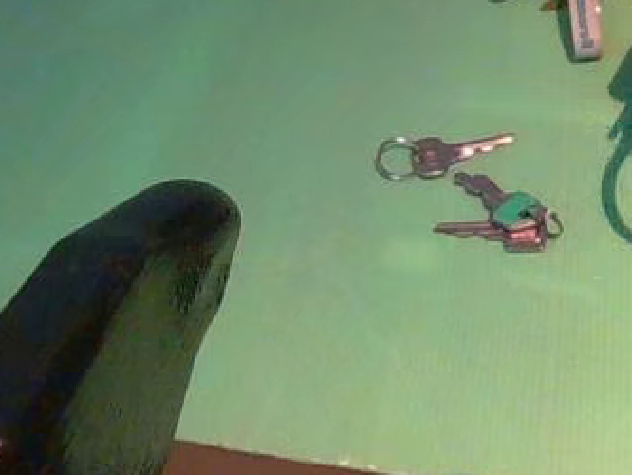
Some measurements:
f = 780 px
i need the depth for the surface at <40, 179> 44.0 cm.
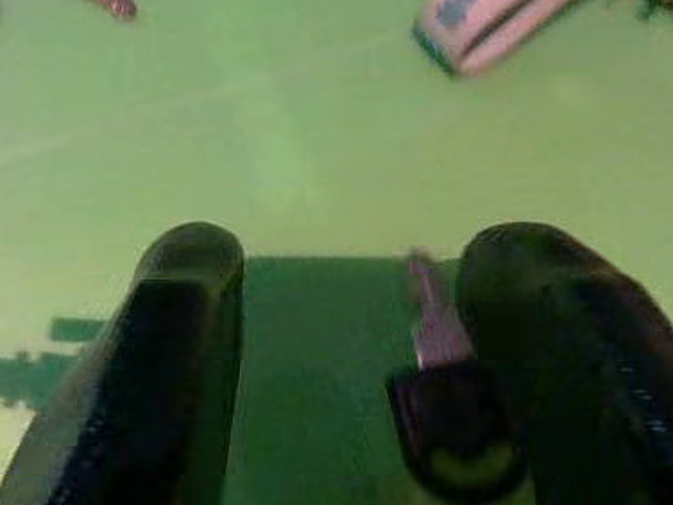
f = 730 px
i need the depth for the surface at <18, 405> 11.1 cm.
